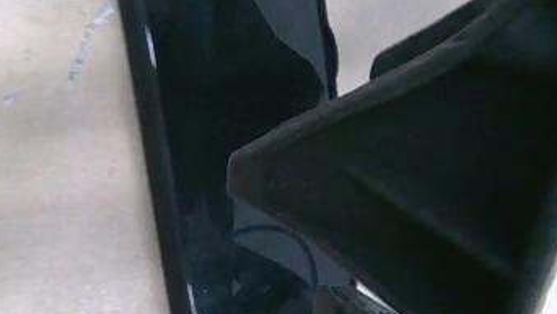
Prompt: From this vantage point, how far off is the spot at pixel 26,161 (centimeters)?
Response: around 19.6 cm

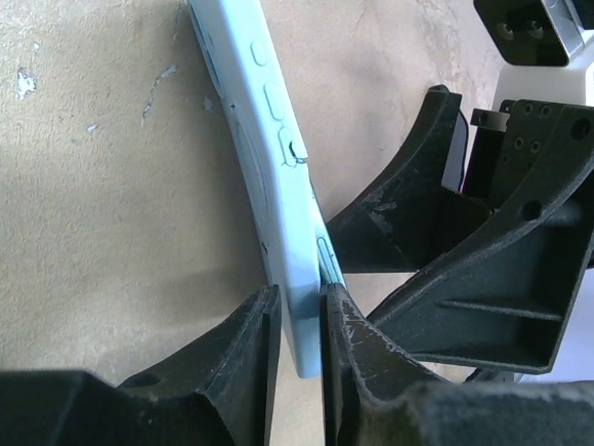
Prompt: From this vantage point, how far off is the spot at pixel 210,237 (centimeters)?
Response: around 19.5 cm

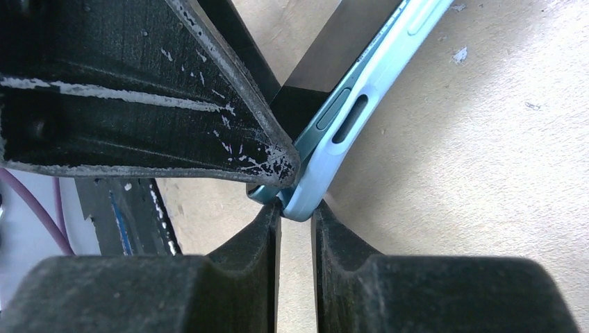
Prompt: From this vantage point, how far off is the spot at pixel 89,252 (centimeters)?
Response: around 32.5 cm

